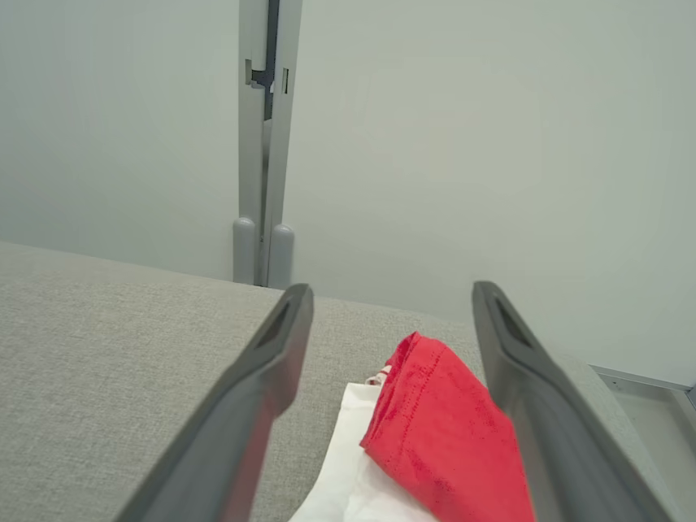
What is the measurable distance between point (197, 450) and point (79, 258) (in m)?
0.415

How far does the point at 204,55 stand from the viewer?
0.583 m

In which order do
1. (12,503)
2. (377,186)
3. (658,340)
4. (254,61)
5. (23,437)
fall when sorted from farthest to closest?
(658,340) → (377,186) → (254,61) → (23,437) → (12,503)

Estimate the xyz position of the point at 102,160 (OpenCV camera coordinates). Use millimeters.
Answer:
(-408, -168, 692)

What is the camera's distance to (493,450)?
0.684 ft

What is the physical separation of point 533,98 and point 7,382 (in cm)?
65.3

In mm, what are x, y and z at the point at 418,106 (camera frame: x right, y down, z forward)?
(105, -231, 593)

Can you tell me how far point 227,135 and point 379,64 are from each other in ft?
0.856

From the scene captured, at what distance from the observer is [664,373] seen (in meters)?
0.805

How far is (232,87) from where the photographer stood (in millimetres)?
605

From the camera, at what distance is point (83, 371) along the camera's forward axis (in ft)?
0.943

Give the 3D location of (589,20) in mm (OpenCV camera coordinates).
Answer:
(318, -318, 500)

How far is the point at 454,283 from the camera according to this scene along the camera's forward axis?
0.757 m

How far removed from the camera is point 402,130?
24.22 inches

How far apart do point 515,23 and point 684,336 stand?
687 mm

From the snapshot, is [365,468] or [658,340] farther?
[658,340]

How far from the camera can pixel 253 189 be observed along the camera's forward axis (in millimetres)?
701

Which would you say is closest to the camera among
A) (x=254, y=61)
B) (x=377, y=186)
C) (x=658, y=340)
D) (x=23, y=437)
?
(x=23, y=437)

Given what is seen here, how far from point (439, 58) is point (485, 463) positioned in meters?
0.526

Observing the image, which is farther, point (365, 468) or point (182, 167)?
point (182, 167)

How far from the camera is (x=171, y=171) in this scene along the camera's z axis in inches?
27.31

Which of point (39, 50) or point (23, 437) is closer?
point (23, 437)

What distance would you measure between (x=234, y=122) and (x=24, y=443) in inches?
20.07
